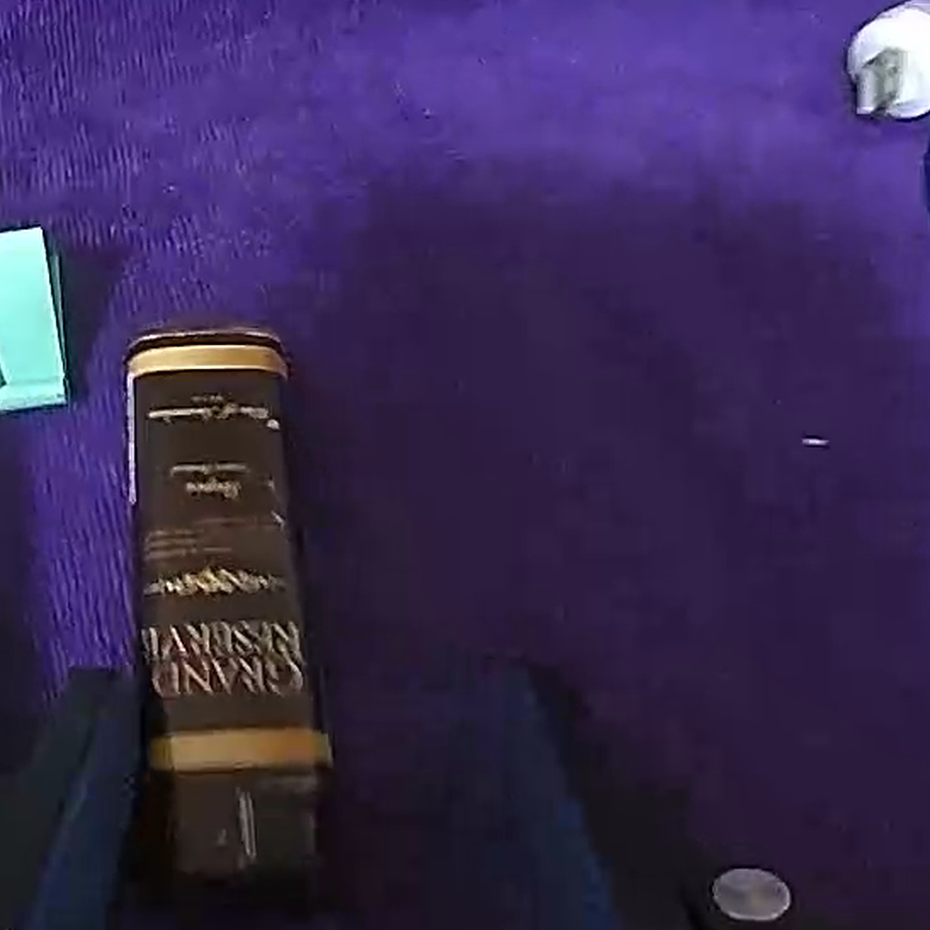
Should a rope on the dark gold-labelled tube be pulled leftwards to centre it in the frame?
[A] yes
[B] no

B

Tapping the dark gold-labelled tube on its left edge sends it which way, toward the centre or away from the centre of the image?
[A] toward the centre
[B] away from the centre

A

